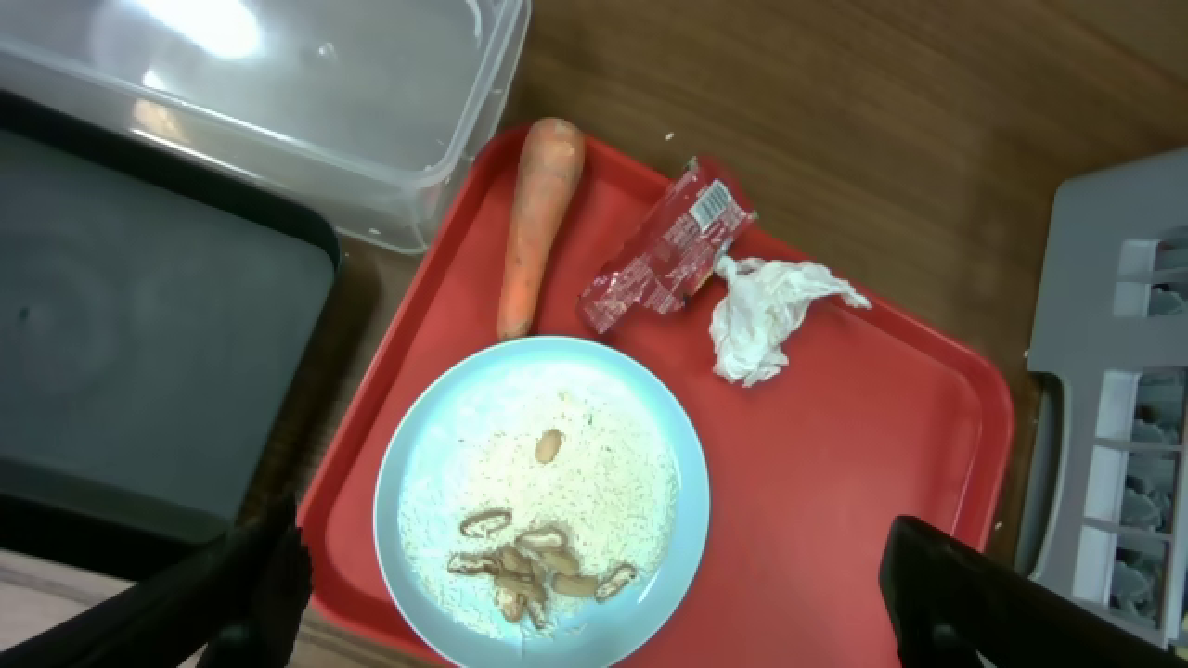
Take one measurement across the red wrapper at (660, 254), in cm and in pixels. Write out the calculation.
True size ≈ 4.9 cm
Edge pixels: (635, 233), (698, 285)
Apparent size = √((698 - 635)² + (285 - 233)²) = 82 px
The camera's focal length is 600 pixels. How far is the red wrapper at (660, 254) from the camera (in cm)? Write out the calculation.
Depth = focal length · true size / apparent size = 600 · 4.9 / 82 = 35.9 cm
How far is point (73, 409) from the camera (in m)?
0.292
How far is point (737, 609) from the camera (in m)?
0.368
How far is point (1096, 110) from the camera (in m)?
0.504
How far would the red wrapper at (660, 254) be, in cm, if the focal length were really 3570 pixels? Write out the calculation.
Depth = focal length · true size / apparent size = 3570 · 4.9 / 82 = 213.3 cm
